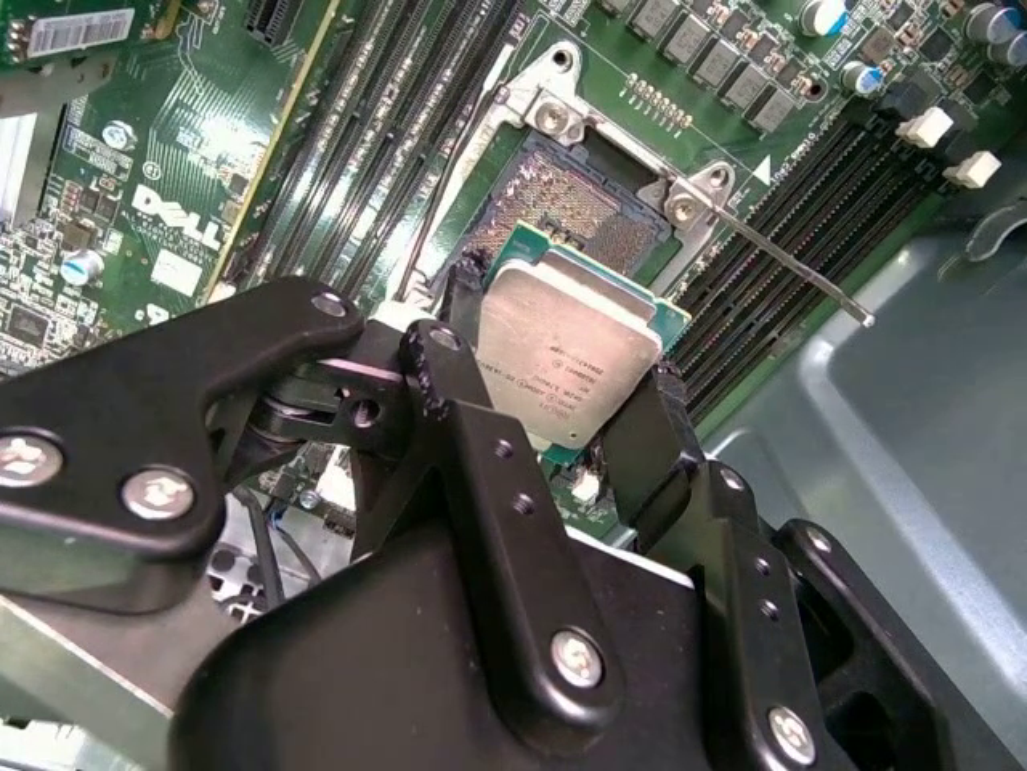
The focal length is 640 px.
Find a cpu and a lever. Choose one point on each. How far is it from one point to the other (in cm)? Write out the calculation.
Cpu: at (568, 346), depth ≈ 14.4 cm
Lever: at (787, 262), depth ≈ 18.9 cm
Offset in the image plane ≈ 7.5 cm
Depth offset = 18.9 - 14.4 = 4.5 cm
Distance = √(offset in the image plane² + depth offset²) = √(7.5² + 4.5²) = 8.7 cm
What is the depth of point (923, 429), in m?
0.17
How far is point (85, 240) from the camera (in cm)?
18.8
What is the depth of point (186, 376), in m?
0.08
